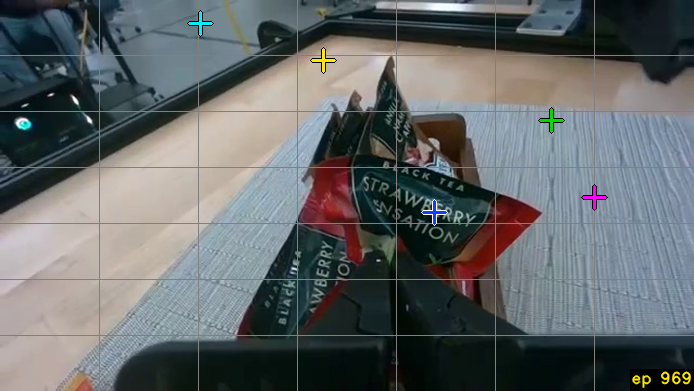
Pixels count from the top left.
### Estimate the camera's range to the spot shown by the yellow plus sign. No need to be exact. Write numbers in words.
forty-eight centimetres

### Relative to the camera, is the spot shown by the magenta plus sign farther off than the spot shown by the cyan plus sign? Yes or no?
no

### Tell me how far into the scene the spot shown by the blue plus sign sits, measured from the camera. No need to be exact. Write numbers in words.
twelve centimetres

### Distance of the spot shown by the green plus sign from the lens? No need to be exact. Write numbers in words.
twenty-nine centimetres

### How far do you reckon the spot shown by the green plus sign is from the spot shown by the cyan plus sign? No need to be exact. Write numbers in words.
five hundred thirty-four centimetres

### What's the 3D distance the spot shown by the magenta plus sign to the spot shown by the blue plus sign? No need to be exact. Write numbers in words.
seventeen centimetres

